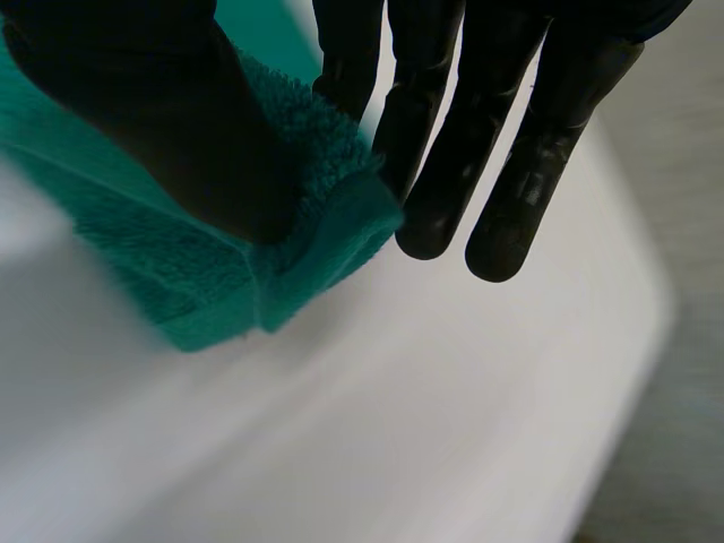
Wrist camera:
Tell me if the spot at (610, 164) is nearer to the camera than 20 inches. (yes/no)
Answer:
no
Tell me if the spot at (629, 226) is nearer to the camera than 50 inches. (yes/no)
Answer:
yes
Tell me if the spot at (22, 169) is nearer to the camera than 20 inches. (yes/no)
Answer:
yes
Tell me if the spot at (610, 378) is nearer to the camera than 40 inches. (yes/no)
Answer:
yes
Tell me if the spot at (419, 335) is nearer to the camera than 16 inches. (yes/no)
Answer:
yes
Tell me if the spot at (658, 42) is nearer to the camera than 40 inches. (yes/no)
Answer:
yes
